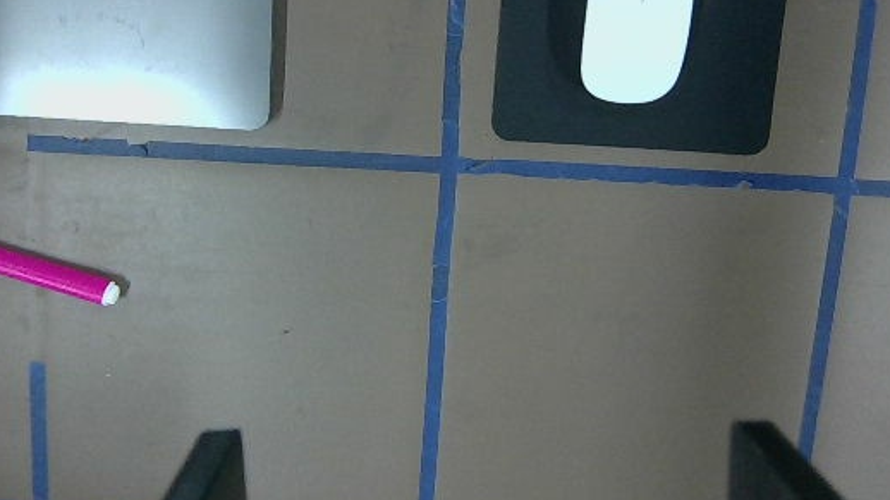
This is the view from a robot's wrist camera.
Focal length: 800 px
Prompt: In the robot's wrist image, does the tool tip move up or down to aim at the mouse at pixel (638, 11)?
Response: up

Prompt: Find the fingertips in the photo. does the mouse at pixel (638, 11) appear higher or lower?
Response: higher

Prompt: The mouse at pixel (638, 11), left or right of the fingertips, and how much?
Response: right 106 millimetres

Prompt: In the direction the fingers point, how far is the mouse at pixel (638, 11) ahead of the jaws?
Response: 294 millimetres

